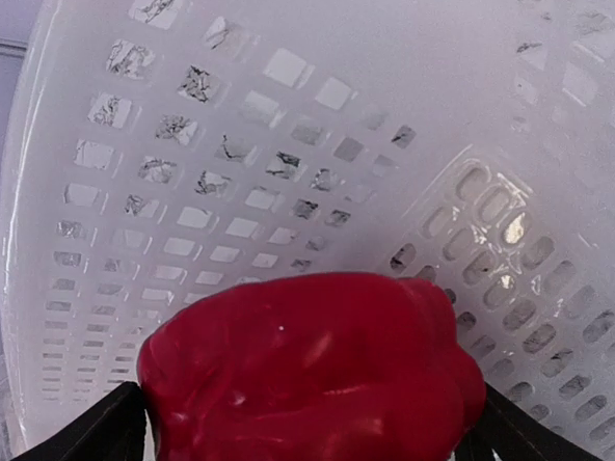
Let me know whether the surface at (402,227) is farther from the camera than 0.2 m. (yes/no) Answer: No.
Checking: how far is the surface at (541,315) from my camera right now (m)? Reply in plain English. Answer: It's 0.085 m away.
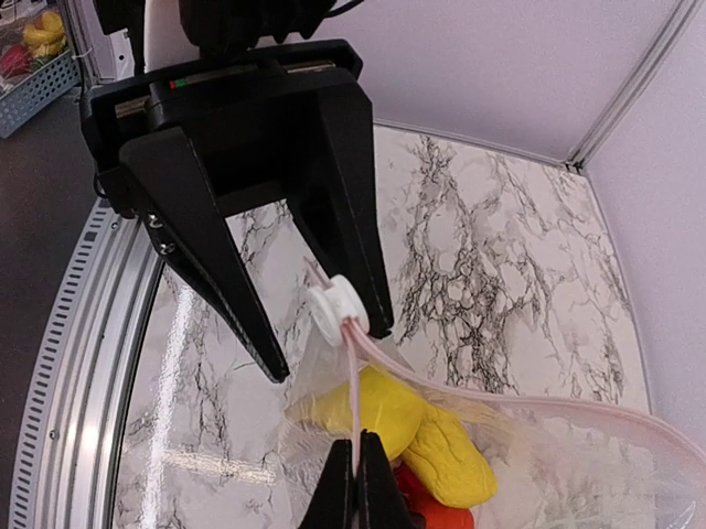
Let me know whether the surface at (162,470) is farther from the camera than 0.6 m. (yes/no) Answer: No.
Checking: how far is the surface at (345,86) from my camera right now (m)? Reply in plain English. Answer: It's 0.118 m away.
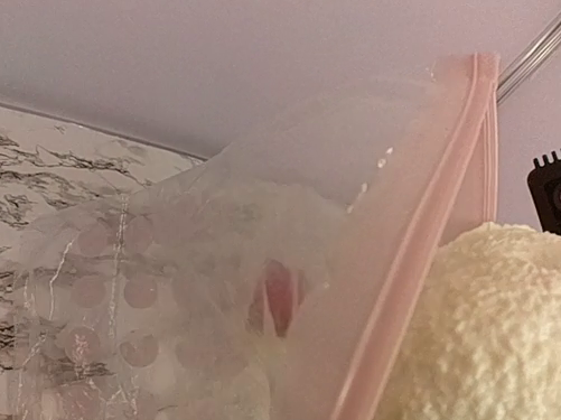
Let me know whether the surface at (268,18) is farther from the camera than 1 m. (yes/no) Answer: No.
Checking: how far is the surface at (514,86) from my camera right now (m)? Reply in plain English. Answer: It's 0.633 m away.
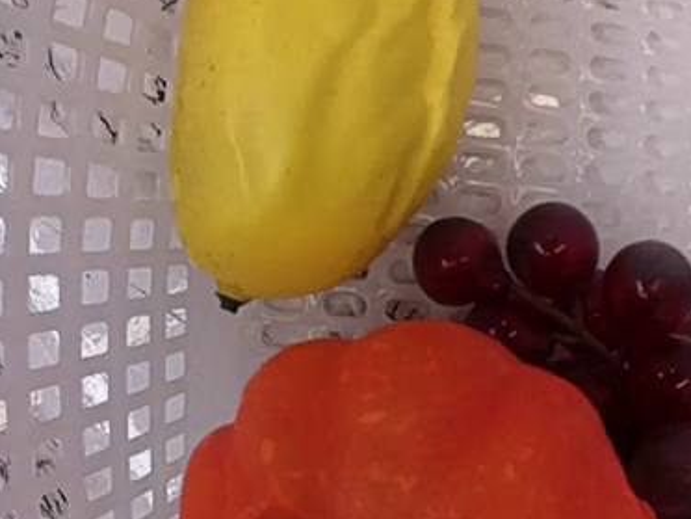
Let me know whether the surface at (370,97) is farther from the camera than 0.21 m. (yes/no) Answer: No.
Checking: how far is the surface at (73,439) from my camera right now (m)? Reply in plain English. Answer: It's 0.122 m away.
